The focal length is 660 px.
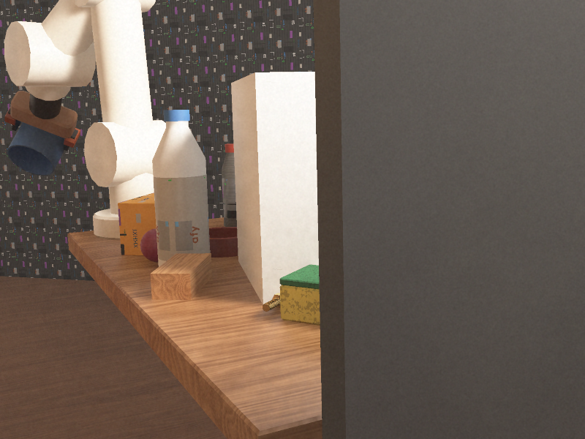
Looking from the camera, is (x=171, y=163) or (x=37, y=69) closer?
(x=171, y=163)

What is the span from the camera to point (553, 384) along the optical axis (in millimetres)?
318

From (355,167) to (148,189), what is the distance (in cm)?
80.3

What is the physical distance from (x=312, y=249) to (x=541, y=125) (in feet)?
1.195

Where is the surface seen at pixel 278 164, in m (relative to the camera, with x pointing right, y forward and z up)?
(-0.013, 0.618, 0.051)

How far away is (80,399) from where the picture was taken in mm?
2163

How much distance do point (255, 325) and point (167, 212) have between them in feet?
0.781

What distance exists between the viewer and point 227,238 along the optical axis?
851mm

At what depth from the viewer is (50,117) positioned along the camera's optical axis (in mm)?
1163

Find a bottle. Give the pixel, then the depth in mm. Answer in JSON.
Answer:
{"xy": [180, 190], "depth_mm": 754}

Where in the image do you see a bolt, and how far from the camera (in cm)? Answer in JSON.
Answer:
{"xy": [272, 303], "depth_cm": 61.2}

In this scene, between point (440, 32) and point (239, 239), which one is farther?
point (239, 239)

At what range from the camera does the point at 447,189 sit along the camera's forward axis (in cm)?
27.3

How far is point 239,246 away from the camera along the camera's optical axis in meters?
0.808

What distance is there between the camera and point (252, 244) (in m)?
0.687

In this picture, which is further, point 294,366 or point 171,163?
point 171,163

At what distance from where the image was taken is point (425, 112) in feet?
0.863

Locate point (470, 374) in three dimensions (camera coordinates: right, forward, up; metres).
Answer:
(0.079, 0.293, -0.069)

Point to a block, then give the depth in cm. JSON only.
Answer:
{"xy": [181, 276], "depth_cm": 65.9}

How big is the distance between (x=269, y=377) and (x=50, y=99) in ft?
2.648
